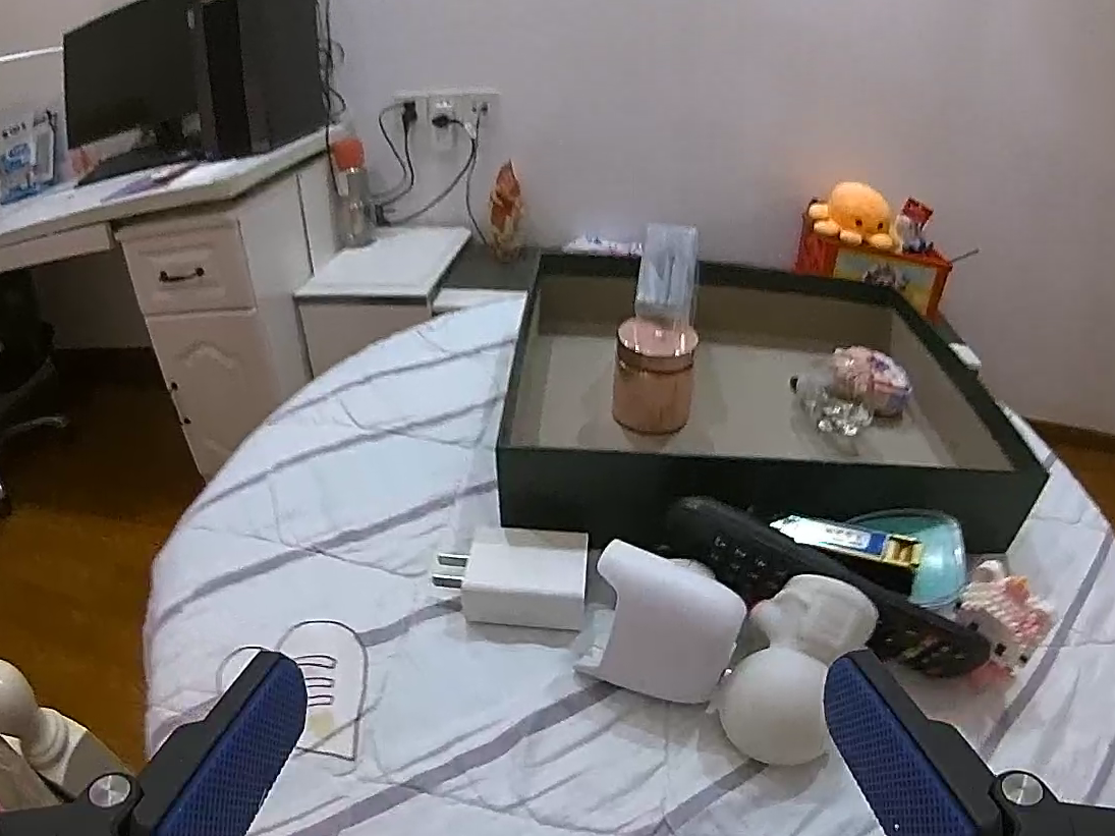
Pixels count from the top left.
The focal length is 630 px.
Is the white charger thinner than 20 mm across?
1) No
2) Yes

1

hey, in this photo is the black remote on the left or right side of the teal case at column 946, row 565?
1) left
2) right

1

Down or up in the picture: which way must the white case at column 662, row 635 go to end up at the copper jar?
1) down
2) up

2

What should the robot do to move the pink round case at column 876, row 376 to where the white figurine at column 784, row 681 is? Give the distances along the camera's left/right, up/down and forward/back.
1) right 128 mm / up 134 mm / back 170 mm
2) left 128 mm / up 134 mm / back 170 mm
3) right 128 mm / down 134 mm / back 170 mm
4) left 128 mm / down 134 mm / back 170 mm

4

